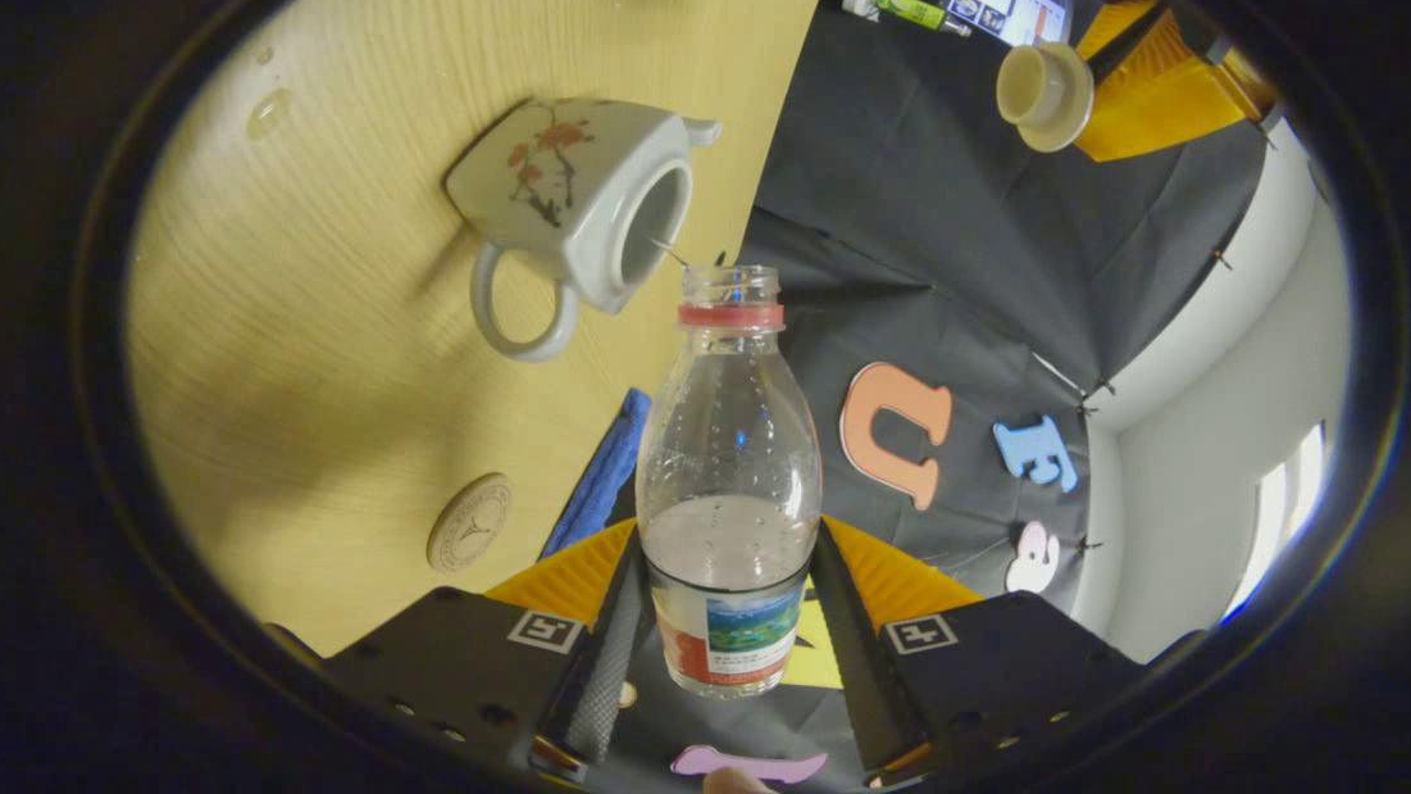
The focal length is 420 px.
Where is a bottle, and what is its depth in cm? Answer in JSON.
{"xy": [729, 494], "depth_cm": 10.5}
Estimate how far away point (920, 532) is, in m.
0.681
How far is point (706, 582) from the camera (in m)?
0.105
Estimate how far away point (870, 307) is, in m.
0.758
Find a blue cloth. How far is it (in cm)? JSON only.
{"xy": [605, 468], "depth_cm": 46.9}
